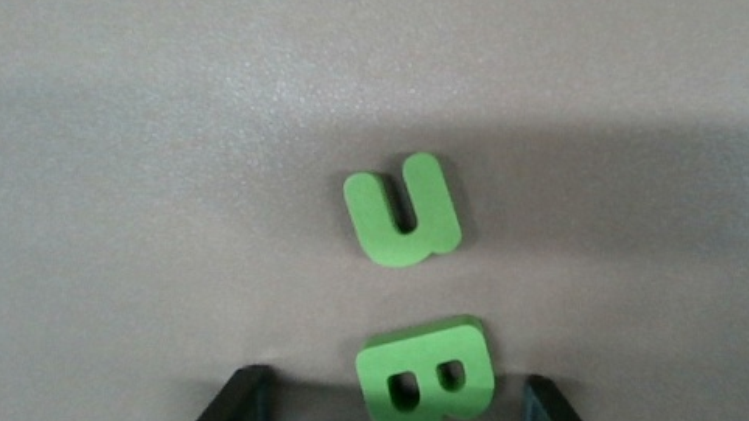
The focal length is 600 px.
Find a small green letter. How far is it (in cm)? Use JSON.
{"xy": [429, 372], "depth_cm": 14.3}
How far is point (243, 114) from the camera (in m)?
0.148
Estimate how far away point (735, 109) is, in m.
0.141
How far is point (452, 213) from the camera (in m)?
0.139
